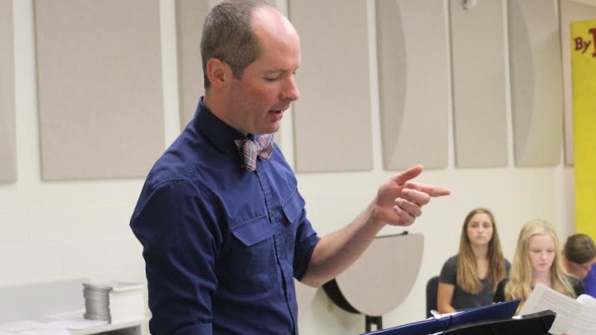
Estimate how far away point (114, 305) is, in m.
3.68
